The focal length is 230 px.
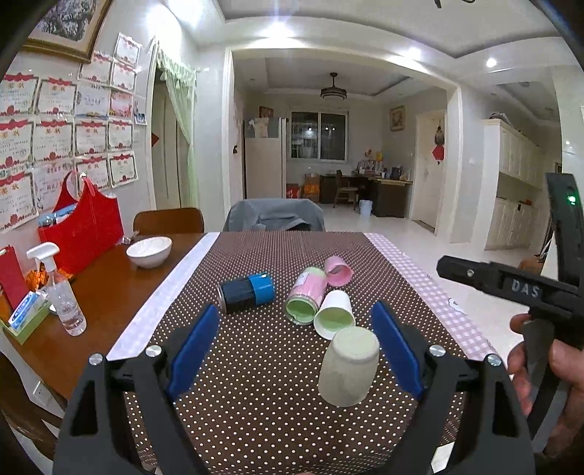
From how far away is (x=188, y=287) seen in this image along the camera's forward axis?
1.761 ft

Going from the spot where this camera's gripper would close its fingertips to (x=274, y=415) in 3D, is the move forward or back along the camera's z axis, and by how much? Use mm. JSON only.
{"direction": "forward", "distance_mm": 109}

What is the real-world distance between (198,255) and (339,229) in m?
2.843

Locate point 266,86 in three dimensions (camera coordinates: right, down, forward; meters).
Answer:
(-0.573, -3.280, 3.803)

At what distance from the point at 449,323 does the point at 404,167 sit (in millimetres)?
4492

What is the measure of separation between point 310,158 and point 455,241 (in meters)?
3.714

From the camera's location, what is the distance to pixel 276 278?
0.596m

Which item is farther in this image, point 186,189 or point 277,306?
point 186,189

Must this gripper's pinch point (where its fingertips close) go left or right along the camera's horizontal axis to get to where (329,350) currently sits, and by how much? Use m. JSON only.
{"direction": "right", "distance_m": 0.044}

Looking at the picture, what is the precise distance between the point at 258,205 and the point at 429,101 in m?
3.898

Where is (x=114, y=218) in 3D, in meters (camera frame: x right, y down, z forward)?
(-0.823, -0.122, 0.782)

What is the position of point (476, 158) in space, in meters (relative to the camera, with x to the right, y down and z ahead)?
(2.750, -1.308, 2.358)

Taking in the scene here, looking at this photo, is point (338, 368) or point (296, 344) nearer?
point (338, 368)

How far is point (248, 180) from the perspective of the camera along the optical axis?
401.2 cm

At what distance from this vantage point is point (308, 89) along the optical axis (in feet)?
13.773

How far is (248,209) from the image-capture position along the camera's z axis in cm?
115.4

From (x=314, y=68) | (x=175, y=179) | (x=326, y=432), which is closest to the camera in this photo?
(x=326, y=432)

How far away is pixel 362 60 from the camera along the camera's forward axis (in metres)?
2.059

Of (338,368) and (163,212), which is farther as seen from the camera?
(163,212)

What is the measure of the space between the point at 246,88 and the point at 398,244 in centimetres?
388.1

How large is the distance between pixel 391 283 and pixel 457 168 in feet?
10.196

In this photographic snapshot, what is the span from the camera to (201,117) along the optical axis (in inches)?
82.66

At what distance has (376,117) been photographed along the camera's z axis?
15.331 feet

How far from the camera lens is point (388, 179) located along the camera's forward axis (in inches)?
155.77

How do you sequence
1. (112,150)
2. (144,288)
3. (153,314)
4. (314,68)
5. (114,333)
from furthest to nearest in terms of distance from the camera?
1. (314,68)
2. (112,150)
3. (144,288)
4. (153,314)
5. (114,333)

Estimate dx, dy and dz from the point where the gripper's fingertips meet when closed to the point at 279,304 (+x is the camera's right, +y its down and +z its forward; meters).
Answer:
(-0.032, 0.099, 0.361)

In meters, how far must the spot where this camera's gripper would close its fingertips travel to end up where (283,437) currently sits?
0.223
